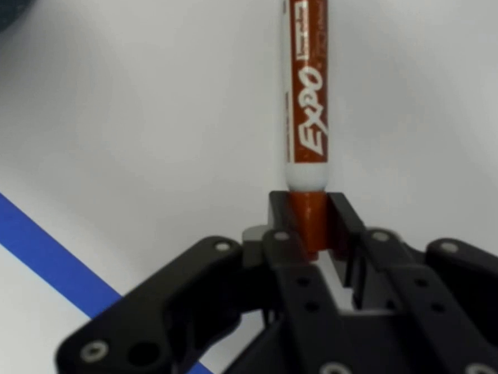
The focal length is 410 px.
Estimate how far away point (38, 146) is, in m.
0.20
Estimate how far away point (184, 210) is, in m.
0.20
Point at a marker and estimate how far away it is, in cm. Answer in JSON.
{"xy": [310, 142], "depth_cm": 15.6}
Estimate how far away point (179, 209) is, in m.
0.20
